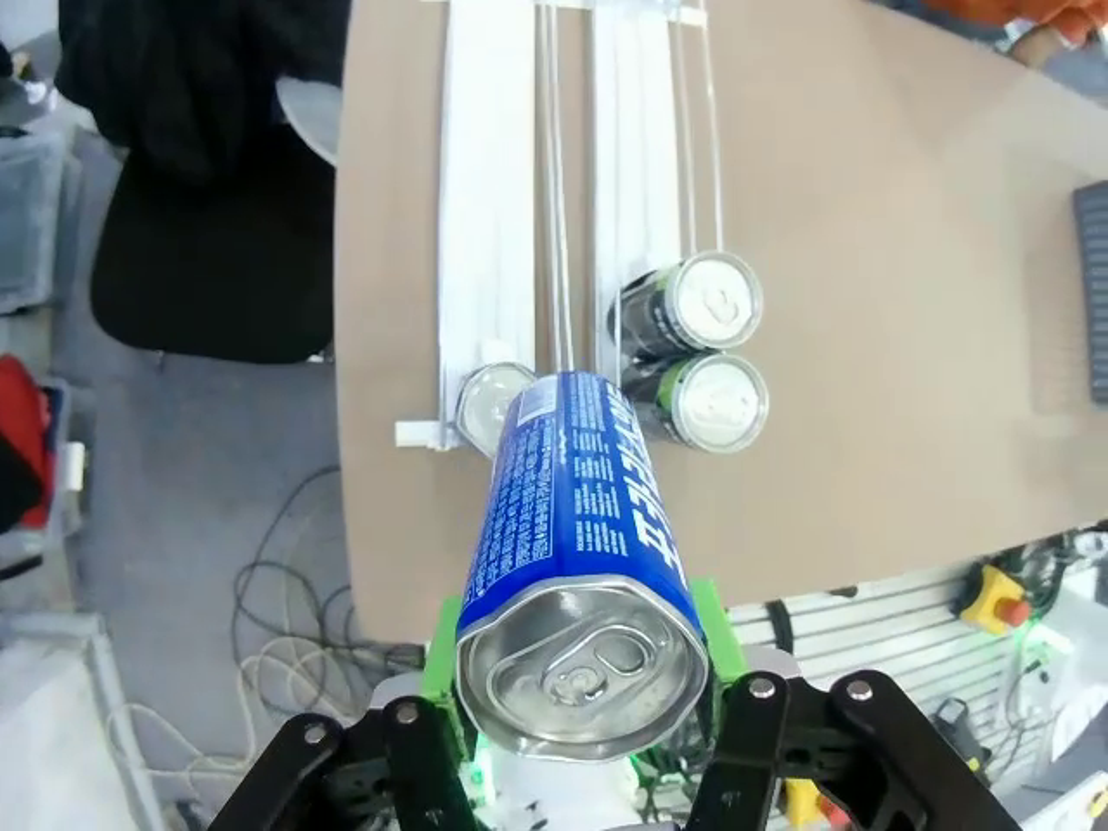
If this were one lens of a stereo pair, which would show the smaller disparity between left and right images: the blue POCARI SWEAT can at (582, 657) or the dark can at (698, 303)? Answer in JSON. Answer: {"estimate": "the dark can"}
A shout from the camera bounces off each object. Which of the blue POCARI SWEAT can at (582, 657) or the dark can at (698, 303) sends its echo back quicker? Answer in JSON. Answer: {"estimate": "the blue POCARI SWEAT can"}
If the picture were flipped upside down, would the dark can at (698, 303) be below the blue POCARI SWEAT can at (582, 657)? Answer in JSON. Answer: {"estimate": "yes"}
